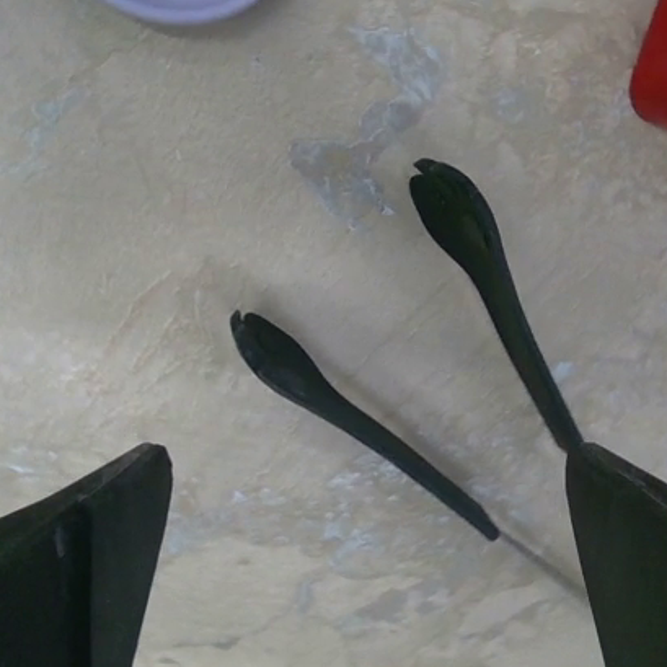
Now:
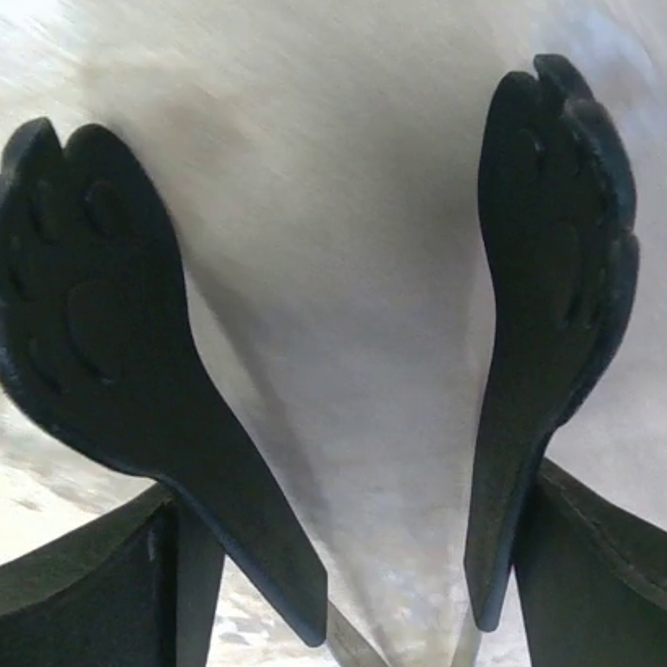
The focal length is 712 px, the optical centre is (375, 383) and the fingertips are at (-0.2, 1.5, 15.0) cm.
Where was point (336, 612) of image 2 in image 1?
[505, 534]
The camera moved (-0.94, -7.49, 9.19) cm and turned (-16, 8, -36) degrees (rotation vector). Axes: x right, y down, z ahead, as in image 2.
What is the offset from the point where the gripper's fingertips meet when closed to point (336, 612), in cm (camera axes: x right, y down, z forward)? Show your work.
Match in image 1: (505, 534)
Lens distortion: small
With the camera's turn undone = (505, 534) rotated by (16, -8, 36) degrees = (358, 360)
Parallax in y = 360 − 612 = -252 px
Pixels from centre = 360 − 383 = -23 px
Depth = (focal length × move down − pixels from centre × move ahead) ÷ parallax = (712 × (-7.49) − (-23) × 9.19) ÷ (-252) = (-5332.88 − (-211.37)) ÷ (-252) = -5121.51 ÷ (-252) = 20.3 cm
Right of the camera = (x − centre x) × depth ÷ focal length = (336 − 375) × 20.3 ÷ 712 = -1.1 cm
Down from the camera = (y − centre y) × depth ÷ focal length = (612 − 383) × 20.3 ÷ 712 = 6.5 cm
Offset = (right, down, depth) − fingertips = (-1.1, 6.5, 20.3) − (-0.2, 1.5, 15.0) = (-0.9, 5.0, 5.3) cm
If I closed now, would that point be between the fingertips? no
